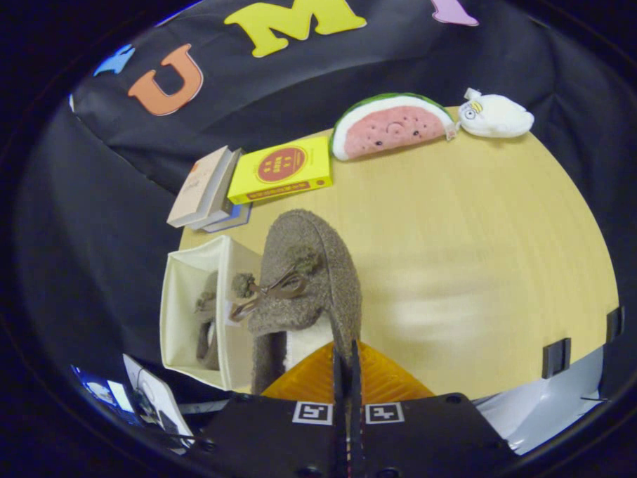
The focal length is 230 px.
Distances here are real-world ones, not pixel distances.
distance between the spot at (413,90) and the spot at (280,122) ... 473 millimeters
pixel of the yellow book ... (281,170)
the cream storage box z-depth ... 409 millimeters
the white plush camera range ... 306 millimeters
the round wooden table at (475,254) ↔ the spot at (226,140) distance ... 903 millimeters
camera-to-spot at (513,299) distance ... 241 millimeters
